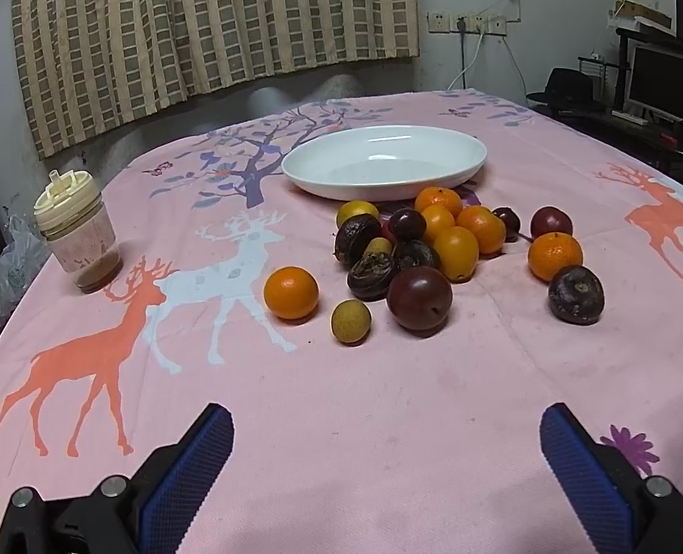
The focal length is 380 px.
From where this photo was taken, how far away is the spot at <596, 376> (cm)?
17.4 cm
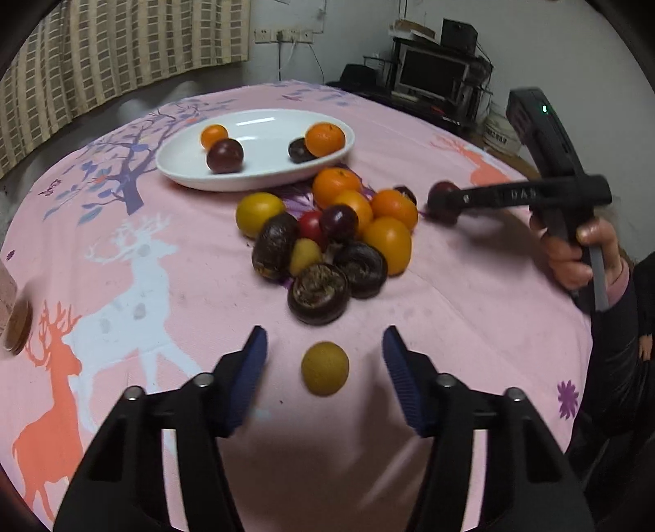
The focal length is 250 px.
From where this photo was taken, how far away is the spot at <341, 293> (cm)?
14.6 cm
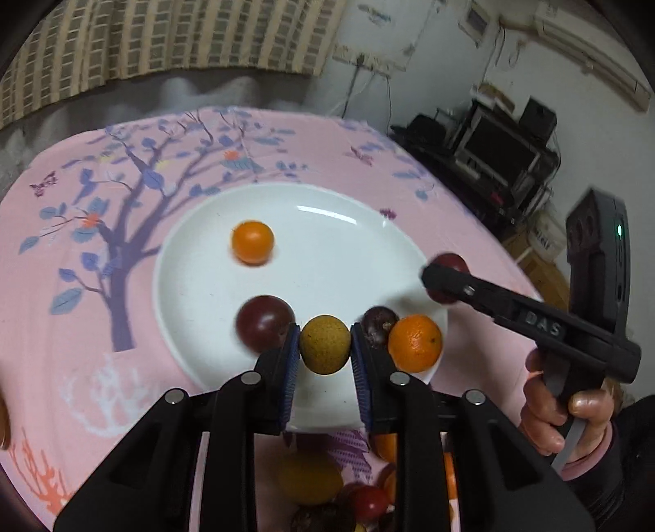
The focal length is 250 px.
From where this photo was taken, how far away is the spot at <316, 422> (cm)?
13.1 cm
